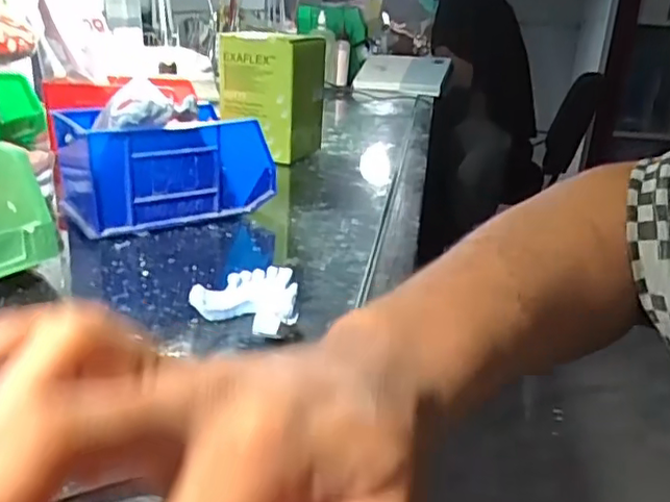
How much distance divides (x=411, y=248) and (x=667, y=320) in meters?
0.230

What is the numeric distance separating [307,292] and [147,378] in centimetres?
27.2

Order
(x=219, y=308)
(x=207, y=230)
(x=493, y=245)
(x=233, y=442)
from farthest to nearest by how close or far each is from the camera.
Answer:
(x=207, y=230)
(x=219, y=308)
(x=493, y=245)
(x=233, y=442)

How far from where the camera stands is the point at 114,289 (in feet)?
1.382

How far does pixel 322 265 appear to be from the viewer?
481 mm

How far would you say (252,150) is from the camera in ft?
1.834

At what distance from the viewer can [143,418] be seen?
0.149 meters

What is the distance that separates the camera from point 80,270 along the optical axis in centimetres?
44.6

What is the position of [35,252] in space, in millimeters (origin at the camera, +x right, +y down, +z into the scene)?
(-196, 1, 407)

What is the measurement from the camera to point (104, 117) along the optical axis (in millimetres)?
553

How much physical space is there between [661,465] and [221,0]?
4.996 ft

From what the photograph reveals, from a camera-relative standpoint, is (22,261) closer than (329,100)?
Yes

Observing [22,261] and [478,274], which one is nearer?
[478,274]

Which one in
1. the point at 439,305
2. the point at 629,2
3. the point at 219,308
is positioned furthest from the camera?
the point at 629,2

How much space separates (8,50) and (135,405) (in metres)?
0.833

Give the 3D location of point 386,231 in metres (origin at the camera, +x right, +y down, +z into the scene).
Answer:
(0.045, -0.017, 0.556)

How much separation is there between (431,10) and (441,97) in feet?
2.057

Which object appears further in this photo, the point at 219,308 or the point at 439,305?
the point at 219,308

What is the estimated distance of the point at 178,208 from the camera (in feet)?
1.764

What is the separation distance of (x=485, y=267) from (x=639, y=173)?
0.400 feet

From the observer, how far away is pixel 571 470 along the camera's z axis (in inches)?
54.17

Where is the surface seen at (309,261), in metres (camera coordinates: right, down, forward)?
(-0.019, 0.008, 0.483)

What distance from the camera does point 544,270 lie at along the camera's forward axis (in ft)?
0.945
